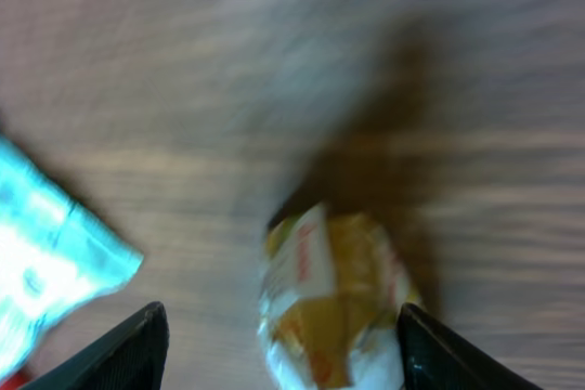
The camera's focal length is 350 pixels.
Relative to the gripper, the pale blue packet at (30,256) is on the left.
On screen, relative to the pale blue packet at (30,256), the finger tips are lower.
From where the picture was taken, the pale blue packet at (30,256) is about 0.139 metres away.
